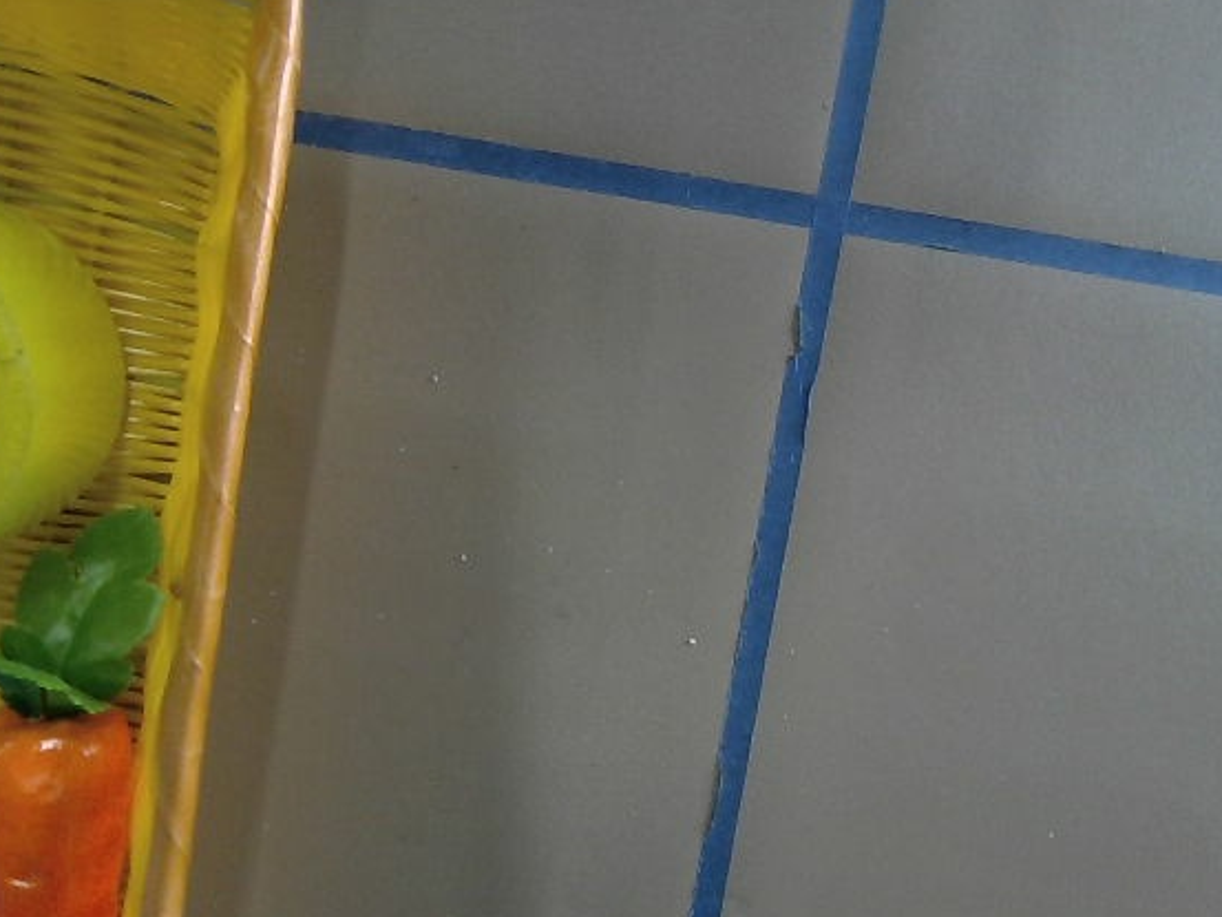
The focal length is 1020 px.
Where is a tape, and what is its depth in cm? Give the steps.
Location: (45, 343)
Edges: (47, 230), (47, 515)
Apparent size = 515 - 230 = 285 px
Real size: about 8.3 cm
Depth = focal length * real size / apparent size = 1020 * 8.3 / 285 = 29.7 cm
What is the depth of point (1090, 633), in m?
0.331
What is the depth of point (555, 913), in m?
0.338
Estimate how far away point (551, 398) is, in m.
0.319
